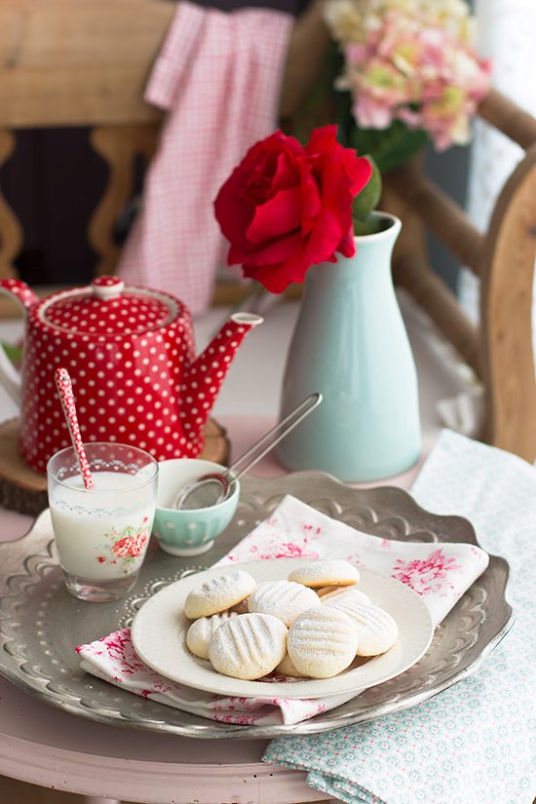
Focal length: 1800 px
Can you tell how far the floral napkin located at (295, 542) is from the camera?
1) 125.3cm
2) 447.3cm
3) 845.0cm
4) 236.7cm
1
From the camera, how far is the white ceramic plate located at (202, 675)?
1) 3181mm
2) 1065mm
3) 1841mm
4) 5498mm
2
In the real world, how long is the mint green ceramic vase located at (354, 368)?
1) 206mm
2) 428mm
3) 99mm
1
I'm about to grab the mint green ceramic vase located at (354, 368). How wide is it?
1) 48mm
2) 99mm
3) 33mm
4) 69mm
2
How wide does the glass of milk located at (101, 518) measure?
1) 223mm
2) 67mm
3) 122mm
2
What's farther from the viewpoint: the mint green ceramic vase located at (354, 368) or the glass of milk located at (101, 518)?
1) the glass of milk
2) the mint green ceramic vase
2
